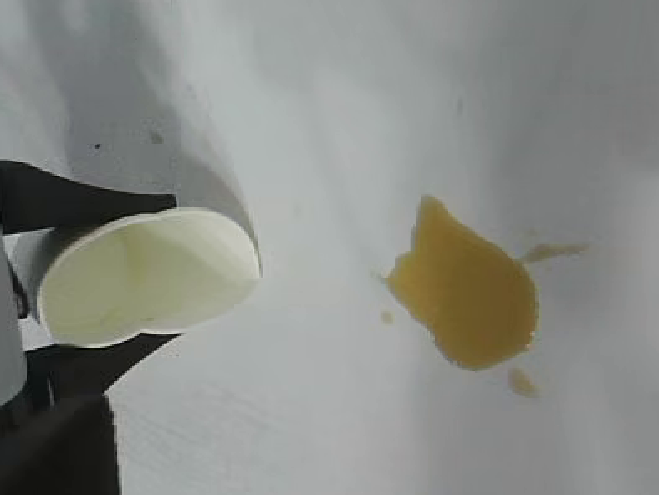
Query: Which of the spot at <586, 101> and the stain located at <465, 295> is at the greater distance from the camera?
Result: the stain located at <465, 295>
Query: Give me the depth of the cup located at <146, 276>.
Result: about 29.5 centimetres
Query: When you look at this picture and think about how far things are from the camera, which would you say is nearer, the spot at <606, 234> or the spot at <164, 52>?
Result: the spot at <606, 234>
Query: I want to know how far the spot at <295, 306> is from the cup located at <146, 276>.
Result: about 6.3 centimetres
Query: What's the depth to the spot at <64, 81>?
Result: about 38.4 centimetres
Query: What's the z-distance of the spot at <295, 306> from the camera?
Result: about 33.4 centimetres
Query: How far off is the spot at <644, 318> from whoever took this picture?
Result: about 25.1 centimetres
